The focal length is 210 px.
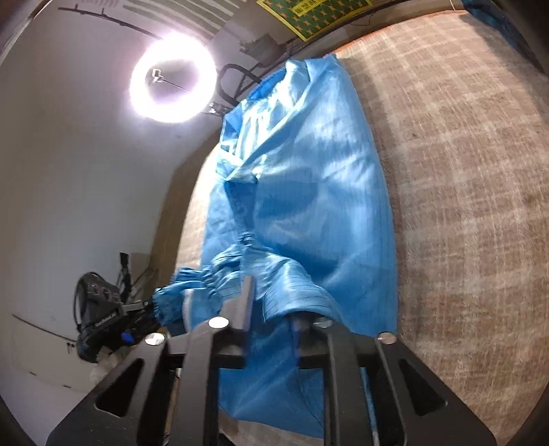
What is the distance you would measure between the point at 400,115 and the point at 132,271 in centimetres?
268.2

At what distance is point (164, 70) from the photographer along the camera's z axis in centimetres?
42.1

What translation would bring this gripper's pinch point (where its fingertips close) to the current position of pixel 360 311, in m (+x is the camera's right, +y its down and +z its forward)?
(0.060, 0.020, -0.004)

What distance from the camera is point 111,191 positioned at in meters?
1.931

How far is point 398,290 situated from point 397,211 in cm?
6.3

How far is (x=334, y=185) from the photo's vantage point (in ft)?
0.570

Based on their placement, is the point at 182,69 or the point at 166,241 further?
the point at 166,241

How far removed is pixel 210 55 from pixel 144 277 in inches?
95.68

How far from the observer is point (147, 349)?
6.2cm

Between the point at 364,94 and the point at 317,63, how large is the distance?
0.394ft

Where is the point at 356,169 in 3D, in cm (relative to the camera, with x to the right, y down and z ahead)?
(7.2, -4.8, 15.9)

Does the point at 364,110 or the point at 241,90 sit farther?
the point at 241,90

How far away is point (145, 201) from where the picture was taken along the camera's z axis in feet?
7.458

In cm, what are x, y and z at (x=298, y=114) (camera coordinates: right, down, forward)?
(3.4, -14.0, 23.2)

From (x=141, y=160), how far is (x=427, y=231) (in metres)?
2.846

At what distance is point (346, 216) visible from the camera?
157 mm

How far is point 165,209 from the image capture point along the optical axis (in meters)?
2.347

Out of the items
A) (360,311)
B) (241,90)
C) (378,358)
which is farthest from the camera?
(241,90)

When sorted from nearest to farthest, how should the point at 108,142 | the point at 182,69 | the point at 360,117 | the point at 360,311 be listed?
the point at 360,311 → the point at 360,117 → the point at 182,69 → the point at 108,142

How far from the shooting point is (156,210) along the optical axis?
2383 millimetres

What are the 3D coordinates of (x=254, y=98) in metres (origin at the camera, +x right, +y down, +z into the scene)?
(-0.036, -0.295, 0.415)

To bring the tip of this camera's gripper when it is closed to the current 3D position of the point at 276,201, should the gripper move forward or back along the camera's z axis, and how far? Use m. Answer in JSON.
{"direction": "forward", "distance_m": 0.077}

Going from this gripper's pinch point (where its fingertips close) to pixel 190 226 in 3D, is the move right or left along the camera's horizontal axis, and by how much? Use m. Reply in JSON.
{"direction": "left", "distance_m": 0.214}

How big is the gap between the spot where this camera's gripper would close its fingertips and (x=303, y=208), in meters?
0.085

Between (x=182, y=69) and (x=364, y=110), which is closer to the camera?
(x=364, y=110)

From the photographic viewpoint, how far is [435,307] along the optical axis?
10.4cm

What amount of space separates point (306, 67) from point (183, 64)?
39.3 centimetres
